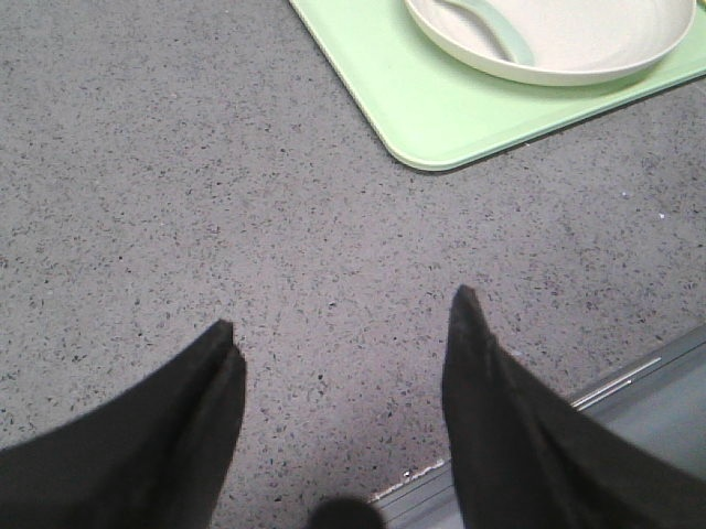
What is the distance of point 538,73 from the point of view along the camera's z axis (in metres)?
0.365

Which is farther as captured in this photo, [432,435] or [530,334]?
[530,334]

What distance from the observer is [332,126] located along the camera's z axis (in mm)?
374

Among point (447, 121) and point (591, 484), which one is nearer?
point (591, 484)

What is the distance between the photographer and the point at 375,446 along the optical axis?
26.0 cm

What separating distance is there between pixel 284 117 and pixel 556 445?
33.3cm

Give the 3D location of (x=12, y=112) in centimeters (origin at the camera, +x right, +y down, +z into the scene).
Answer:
(-23.7, -8.8, 37.9)

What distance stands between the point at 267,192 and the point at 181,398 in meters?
0.267

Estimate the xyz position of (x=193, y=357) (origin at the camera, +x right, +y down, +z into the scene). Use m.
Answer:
(-0.028, 0.021, 0.096)

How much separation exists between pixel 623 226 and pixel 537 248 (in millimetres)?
57

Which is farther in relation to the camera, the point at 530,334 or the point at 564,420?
the point at 530,334

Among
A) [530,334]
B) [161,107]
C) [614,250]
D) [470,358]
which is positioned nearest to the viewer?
[470,358]

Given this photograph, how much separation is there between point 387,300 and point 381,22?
0.799ft

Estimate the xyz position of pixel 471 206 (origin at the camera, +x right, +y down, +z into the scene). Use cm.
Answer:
(7.4, -2.1, 33.8)

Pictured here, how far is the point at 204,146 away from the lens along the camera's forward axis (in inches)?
14.31

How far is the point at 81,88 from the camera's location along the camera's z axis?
15.44 inches

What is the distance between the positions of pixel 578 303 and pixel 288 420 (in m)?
0.169

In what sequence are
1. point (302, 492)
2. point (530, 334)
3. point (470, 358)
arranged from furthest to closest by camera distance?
point (530, 334) → point (302, 492) → point (470, 358)

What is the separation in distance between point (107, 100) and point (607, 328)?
0.356m

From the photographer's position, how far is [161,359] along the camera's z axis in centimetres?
28.3

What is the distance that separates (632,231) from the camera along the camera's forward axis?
1.077ft

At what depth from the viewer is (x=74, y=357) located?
0.283 m

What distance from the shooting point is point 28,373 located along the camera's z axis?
0.278m
